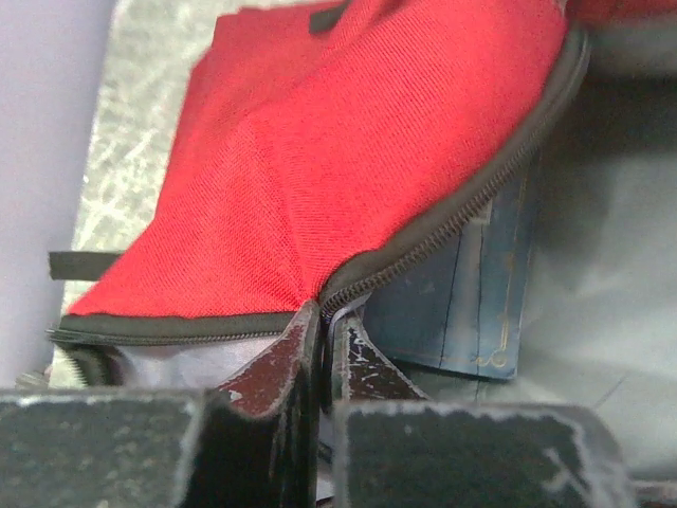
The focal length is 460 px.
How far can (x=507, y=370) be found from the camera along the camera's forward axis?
0.283 m

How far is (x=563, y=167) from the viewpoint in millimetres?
291

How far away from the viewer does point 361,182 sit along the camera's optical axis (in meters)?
0.142

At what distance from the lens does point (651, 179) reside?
277 millimetres

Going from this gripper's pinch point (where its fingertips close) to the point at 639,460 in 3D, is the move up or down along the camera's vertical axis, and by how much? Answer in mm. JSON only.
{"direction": "down", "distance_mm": 105}

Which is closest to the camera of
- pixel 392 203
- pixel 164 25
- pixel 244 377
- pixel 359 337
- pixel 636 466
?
pixel 244 377

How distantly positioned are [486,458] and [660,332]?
311 mm

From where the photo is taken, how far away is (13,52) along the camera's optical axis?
33.4 centimetres

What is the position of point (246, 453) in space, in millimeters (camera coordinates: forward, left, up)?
(45, 9, -20)

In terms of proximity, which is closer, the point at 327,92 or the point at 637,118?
the point at 327,92

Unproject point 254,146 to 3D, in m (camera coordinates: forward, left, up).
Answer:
(0.150, 0.027, 0.035)

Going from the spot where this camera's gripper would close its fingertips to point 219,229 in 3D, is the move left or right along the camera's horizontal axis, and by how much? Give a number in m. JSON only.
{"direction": "left", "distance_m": 0.036}

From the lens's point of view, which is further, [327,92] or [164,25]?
[164,25]

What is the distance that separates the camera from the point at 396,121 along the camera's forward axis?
14.4 centimetres

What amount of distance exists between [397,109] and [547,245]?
19.6 centimetres

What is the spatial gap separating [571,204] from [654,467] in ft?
0.542

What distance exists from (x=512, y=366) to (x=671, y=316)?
10.2 centimetres

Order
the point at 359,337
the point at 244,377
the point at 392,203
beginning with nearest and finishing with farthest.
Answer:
the point at 244,377 → the point at 359,337 → the point at 392,203

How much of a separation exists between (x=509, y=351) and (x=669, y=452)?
0.106 meters

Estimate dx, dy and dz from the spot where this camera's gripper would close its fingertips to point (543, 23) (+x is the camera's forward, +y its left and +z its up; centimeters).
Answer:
(0.8, -7.3, 9.9)

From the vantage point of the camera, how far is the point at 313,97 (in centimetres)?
15.3

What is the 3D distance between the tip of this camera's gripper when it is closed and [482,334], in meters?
0.168

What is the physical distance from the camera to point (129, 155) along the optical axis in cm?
38.5

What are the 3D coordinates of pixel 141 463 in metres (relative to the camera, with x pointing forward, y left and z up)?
(0.031, 0.013, -0.014)

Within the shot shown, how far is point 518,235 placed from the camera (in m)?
0.291

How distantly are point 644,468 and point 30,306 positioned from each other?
18.80 inches

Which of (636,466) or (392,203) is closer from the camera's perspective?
(392,203)
